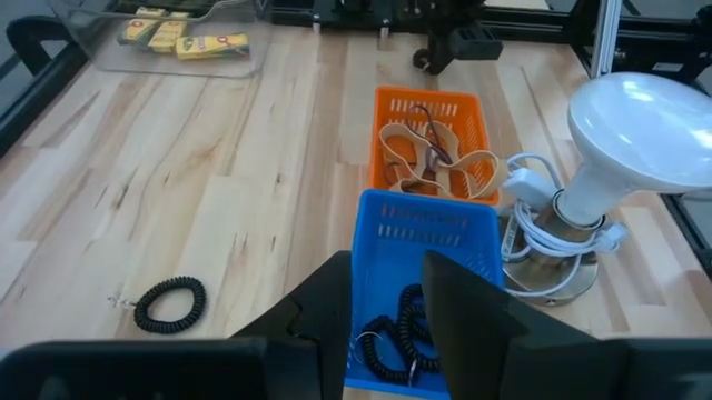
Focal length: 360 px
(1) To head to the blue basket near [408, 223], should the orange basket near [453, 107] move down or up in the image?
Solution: down
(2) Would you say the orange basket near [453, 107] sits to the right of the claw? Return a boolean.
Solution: true
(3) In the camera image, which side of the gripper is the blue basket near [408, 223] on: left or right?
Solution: right
